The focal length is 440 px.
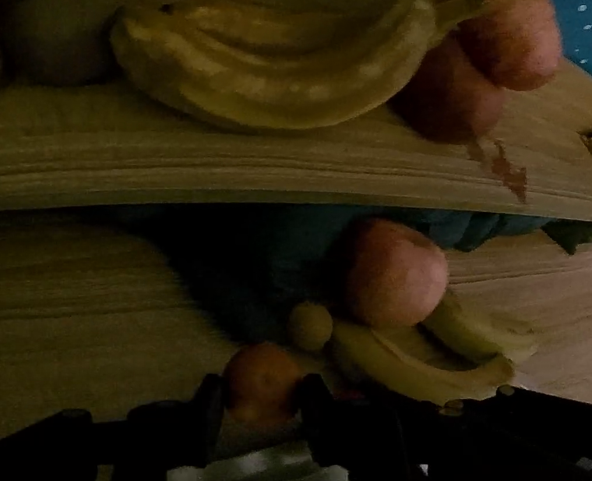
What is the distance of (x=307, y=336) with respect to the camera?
0.212 metres

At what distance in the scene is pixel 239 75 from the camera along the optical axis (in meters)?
0.160

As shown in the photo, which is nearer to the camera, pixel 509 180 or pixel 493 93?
pixel 493 93

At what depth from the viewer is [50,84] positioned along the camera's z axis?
0.510 ft

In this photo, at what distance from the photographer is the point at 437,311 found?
0.837 feet

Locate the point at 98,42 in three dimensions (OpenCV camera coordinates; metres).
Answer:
(-0.075, -0.080, 0.143)

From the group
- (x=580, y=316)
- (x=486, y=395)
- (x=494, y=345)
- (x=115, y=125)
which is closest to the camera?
(x=115, y=125)

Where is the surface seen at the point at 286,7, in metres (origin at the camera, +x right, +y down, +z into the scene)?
(-0.002, -0.122, 0.201)

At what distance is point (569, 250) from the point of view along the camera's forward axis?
0.398 metres

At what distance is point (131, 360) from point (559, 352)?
0.352 m

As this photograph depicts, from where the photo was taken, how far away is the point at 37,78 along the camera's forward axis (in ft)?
0.492

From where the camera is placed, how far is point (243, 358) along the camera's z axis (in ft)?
0.489

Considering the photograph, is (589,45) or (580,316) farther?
(580,316)

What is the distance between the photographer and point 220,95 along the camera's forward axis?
16.0 centimetres

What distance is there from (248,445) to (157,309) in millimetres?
82

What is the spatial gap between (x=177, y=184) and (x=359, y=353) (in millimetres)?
123

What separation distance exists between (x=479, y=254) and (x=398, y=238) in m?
0.153

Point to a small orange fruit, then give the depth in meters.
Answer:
(261, 383), 0.142 meters
